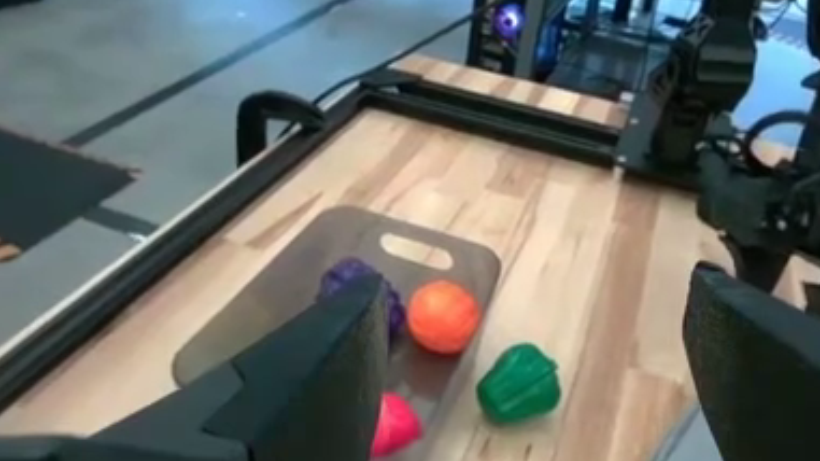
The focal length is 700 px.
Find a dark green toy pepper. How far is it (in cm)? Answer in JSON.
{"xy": [519, 388], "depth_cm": 44.8}
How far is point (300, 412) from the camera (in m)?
0.068
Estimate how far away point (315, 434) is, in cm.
7.2
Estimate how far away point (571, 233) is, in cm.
67.1
